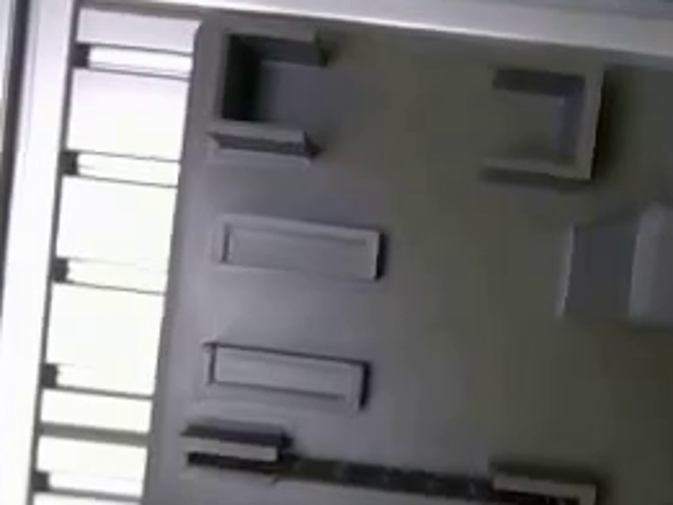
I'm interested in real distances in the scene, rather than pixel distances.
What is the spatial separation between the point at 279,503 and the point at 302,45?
161 millimetres

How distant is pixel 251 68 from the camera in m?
0.364

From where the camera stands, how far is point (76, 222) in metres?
0.381

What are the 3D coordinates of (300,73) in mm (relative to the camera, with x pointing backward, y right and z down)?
(-371, -13, -63)

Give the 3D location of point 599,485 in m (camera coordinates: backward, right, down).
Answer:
(-0.361, 0.096, 0.085)

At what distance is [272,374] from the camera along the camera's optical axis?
0.361 meters

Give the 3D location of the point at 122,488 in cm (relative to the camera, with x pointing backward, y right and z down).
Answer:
(-37.7, -7.9, 8.8)

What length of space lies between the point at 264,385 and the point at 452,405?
6.8cm

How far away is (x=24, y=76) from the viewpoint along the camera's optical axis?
38.8cm

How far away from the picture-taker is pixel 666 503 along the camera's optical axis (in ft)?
1.182

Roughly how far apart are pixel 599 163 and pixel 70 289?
0.198m

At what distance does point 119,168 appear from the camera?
1.260ft

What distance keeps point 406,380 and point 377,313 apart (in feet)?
0.086

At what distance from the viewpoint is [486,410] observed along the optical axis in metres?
0.363

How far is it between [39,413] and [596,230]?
0.213 meters

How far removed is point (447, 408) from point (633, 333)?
0.072 metres

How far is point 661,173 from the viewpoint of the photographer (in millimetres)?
363

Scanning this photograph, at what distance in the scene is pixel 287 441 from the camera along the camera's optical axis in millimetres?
366
